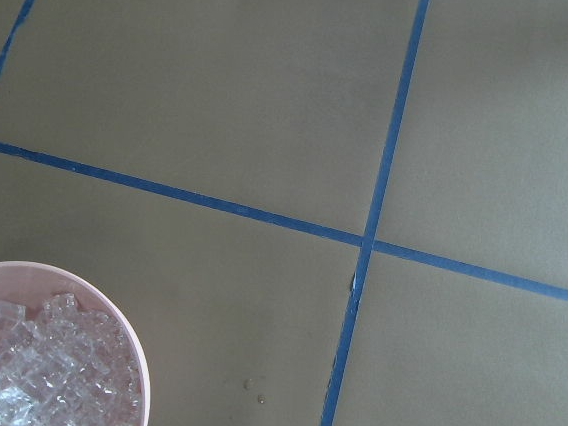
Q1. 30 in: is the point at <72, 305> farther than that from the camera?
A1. no

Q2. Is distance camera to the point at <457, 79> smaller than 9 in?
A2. no

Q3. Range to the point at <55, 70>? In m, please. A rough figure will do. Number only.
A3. 0.47

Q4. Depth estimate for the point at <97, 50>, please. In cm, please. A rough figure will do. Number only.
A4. 47

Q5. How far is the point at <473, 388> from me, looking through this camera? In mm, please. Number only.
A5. 407

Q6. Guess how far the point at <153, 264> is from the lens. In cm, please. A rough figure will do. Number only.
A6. 42

